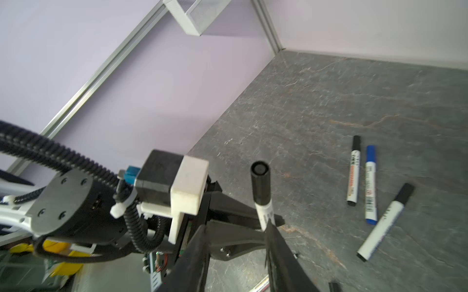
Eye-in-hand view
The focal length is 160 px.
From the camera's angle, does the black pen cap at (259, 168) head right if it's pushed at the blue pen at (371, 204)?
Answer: Yes.
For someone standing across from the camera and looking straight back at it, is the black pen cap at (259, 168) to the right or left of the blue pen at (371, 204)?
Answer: Right.
